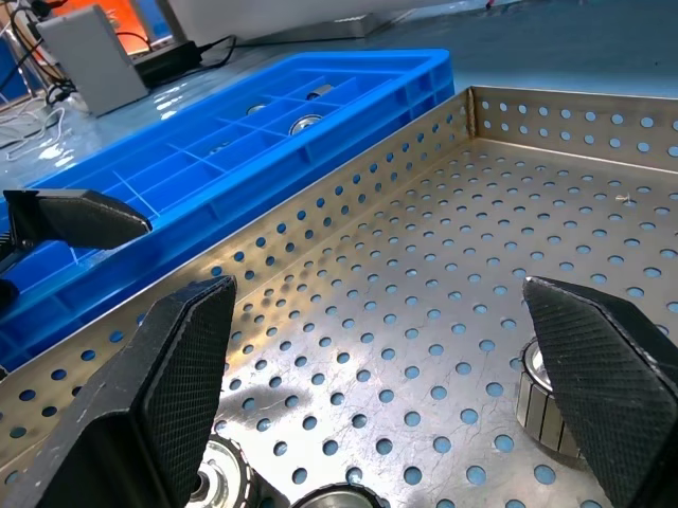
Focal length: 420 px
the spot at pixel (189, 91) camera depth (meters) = 0.772
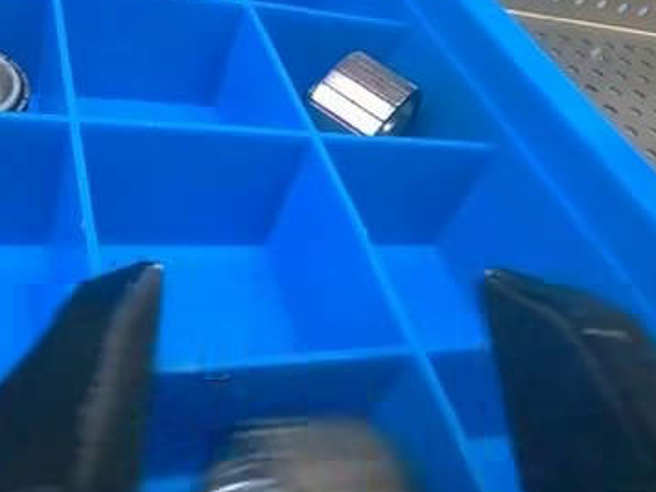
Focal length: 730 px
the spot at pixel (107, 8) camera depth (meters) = 0.171
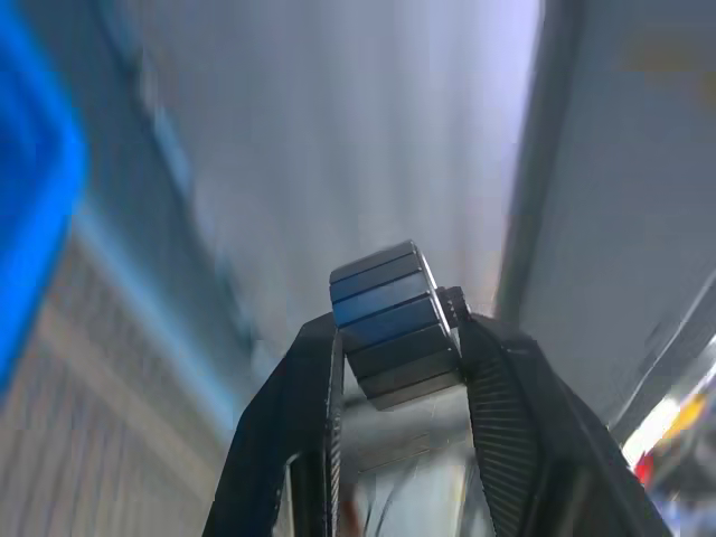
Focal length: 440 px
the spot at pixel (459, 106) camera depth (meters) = 0.540
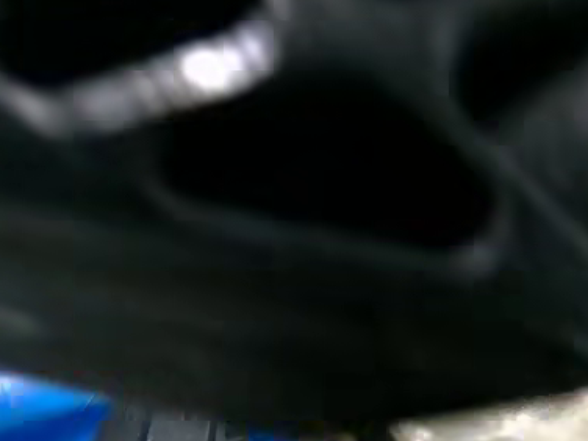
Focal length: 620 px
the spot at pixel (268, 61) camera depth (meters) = 0.042
